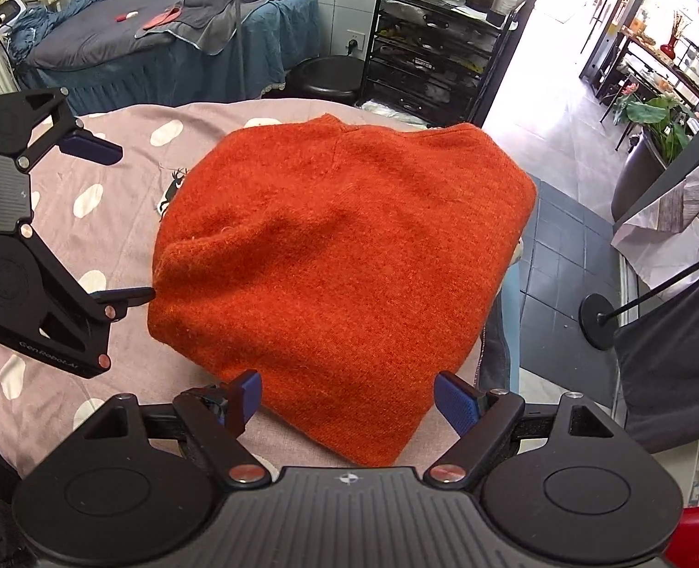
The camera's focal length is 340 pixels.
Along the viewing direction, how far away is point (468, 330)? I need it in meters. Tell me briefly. Along the camera's viewing axis, point (468, 330) is 0.152 meters out.
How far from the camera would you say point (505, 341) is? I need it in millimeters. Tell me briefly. The z-distance from the camera to point (505, 341) is 334 millimeters.
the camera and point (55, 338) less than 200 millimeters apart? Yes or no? yes
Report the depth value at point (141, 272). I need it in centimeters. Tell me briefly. The distance from the camera to point (141, 272) is 34.1 centimeters.
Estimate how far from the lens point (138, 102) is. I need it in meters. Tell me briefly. Point (138, 102) appears at a camera distance of 0.943 meters.
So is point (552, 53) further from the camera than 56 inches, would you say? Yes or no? yes
